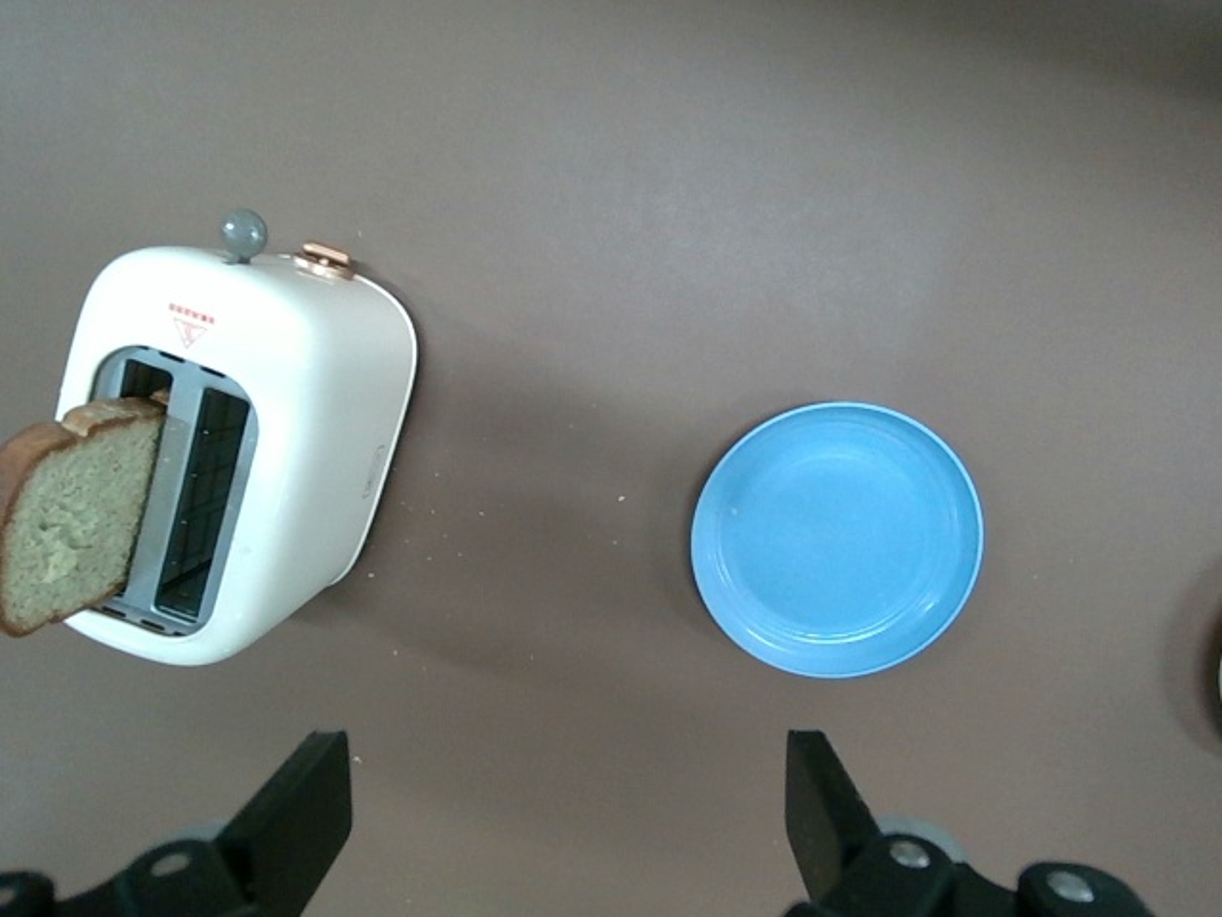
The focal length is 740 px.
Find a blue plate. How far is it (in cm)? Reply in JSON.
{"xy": [837, 530], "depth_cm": 52.9}
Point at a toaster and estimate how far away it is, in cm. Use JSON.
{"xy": [281, 354], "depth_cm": 36.6}
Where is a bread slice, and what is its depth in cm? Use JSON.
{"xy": [79, 472], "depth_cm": 33.8}
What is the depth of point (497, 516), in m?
0.547
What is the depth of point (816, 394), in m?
0.517
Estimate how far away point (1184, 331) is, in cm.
49.4
